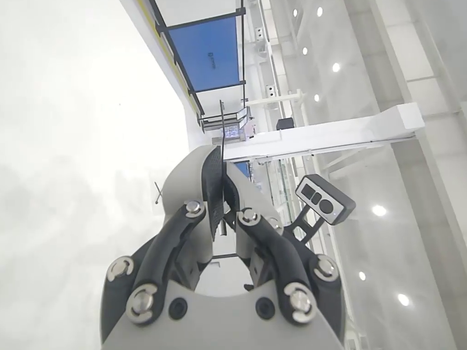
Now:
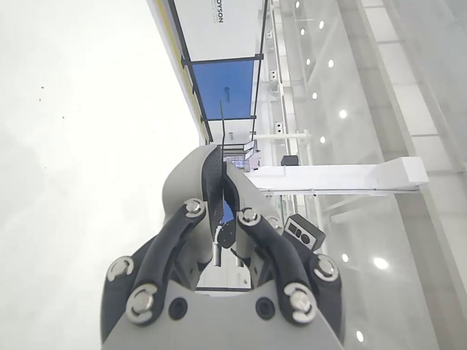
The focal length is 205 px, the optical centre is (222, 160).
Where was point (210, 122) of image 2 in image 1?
[198, 94]
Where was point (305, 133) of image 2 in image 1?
[299, 93]
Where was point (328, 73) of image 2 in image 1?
[318, 24]
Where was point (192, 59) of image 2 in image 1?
[167, 24]
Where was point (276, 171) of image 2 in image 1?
[272, 136]
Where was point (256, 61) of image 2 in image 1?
[238, 17]
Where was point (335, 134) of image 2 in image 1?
[329, 90]
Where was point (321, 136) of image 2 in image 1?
[314, 94]
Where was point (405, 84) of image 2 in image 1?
[399, 26]
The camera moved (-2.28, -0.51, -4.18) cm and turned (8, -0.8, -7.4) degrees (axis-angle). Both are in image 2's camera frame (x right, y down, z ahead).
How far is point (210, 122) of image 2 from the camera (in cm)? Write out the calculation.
In image 1: (198, 94)
Lens distortion: small
With the camera's turn undone = (198, 94) rotated by (-8, 0.8, 7.4) degrees = (208, 122)
Parallax in x = 208 − 210 = -2 px, too small to triangulate
Depth by eye ≈ 369.0 cm
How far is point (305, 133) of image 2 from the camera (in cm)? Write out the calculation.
In image 1: (299, 93)
Lens distortion: small
With the camera's turn undone = (299, 93) rotated by (-8, 0.8, 7.4) degrees = (306, 133)
Parallax in x = 306 − 305 = 1 px, too small to triangulate
Depth by eye ≈ 563.3 cm
